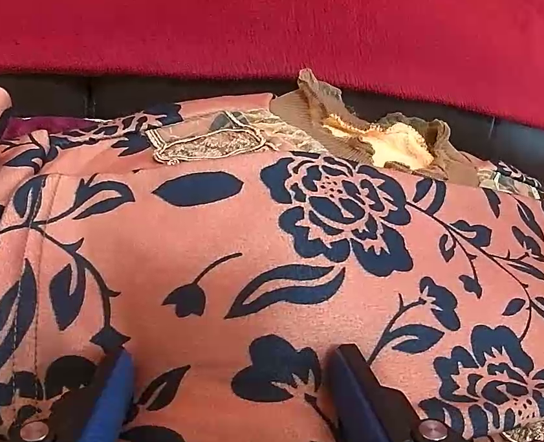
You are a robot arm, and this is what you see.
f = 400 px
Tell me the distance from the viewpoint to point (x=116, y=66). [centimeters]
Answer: Approximately 28.2 centimeters.
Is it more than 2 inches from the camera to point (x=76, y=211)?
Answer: Yes
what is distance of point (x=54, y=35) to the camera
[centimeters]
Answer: Maybe 26.7 centimeters.
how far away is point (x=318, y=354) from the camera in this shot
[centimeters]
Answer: I'd say 11.5 centimeters.
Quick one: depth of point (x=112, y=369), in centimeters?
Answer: Somewhere near 9.3 centimeters.
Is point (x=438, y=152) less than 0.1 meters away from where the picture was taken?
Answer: No
